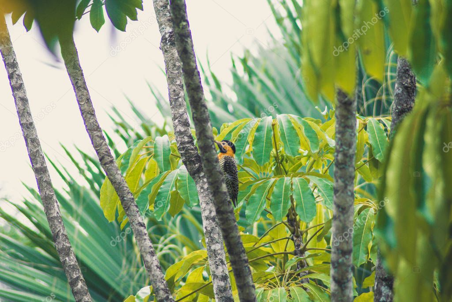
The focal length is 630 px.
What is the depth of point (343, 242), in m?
1.578
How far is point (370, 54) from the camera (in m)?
1.256
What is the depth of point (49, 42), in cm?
114.9
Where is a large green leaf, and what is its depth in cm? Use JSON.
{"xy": [362, 236], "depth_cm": 235.6}
